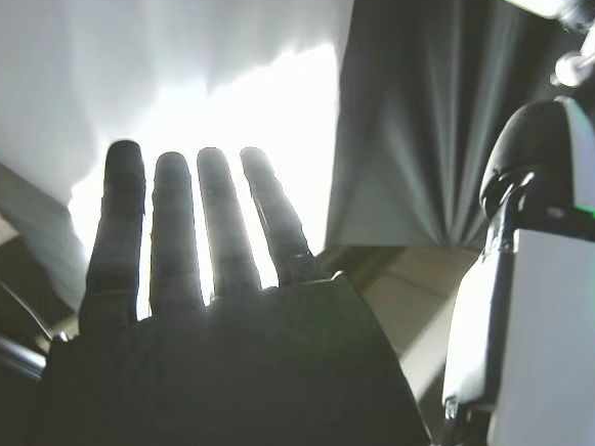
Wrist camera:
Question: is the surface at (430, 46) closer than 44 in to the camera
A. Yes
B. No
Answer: A

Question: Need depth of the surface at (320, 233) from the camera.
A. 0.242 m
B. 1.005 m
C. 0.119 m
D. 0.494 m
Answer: B

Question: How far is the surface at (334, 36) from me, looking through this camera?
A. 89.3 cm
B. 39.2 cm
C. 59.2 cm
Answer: C

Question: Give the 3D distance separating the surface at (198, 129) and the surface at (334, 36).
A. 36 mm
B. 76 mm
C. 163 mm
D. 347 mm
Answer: D

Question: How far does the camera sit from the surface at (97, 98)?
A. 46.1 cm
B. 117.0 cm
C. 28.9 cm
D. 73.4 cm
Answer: C

